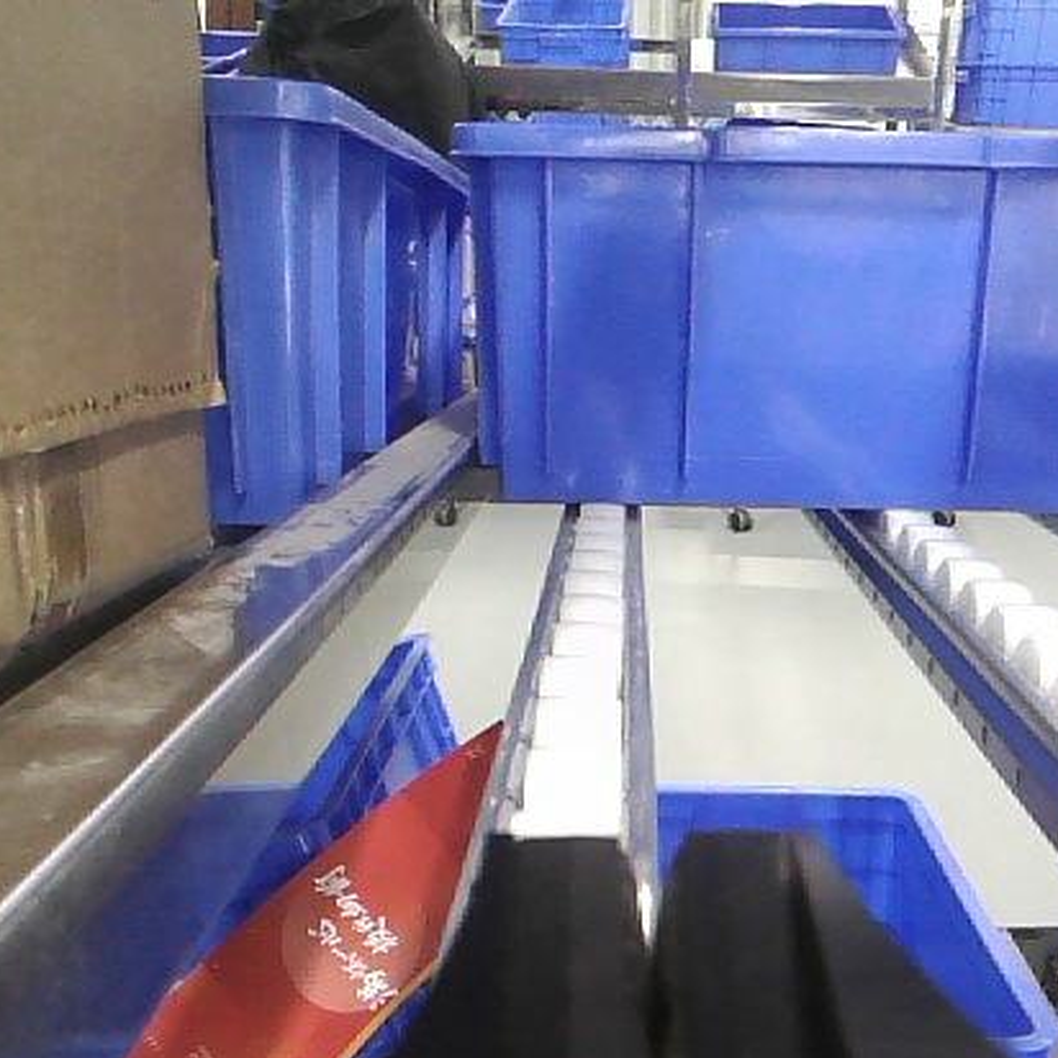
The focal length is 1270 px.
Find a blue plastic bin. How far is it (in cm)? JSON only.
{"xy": [743, 314], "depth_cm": 59.6}
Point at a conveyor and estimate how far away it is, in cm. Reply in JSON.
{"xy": [68, 781], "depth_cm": 23.9}
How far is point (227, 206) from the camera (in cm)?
47.4
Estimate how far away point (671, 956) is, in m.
0.094
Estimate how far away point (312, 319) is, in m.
0.518
